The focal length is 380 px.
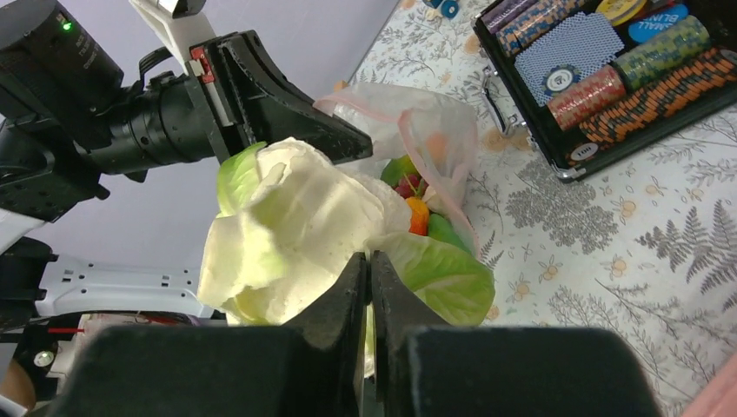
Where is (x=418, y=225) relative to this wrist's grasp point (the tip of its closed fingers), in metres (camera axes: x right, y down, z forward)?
(0.047, -0.006, 0.228)

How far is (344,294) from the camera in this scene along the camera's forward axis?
0.097m

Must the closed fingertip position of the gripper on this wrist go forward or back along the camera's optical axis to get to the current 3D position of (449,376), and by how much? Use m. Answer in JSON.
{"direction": "back", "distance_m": 0.118}

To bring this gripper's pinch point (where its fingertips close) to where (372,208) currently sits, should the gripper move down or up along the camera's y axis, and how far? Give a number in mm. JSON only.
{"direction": "up", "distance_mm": 20}

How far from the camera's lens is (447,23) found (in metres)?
0.627

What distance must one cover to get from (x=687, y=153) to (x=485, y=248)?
0.214 metres

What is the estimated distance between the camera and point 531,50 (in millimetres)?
468

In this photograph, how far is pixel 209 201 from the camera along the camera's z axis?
807mm

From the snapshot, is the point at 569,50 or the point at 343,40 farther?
the point at 343,40

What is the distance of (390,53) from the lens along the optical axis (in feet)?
2.315

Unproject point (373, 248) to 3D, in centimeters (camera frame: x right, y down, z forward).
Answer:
(0.0, 1.4, 14.5)

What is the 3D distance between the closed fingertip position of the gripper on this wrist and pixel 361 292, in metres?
0.052

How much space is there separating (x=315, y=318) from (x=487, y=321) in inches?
15.07

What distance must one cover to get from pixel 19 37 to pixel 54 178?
103 mm

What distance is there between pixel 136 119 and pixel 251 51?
0.090 metres

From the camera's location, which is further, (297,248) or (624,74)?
(624,74)

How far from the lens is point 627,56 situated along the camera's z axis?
14.53 inches

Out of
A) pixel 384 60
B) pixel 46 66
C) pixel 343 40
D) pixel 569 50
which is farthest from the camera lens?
pixel 343 40

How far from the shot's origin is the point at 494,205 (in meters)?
0.462

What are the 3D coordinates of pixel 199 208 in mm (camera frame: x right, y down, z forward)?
(-369, -8, 801)

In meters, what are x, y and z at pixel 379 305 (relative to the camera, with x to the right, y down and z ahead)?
(0.002, 0.022, 0.091)

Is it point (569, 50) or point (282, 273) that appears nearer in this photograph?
point (282, 273)

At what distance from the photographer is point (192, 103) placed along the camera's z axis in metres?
0.244

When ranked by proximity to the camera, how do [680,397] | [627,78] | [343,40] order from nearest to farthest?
[680,397]
[627,78]
[343,40]

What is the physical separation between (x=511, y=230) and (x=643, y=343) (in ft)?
0.539

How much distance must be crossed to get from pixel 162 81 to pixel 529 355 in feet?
0.957

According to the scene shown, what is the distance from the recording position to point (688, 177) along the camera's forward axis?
342mm
